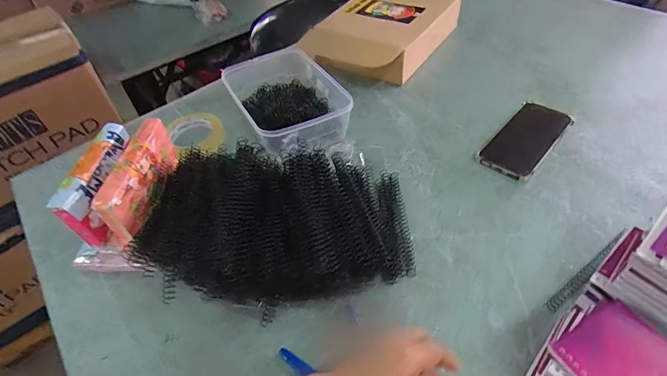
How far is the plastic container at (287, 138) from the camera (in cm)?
66.1
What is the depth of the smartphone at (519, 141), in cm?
57.2
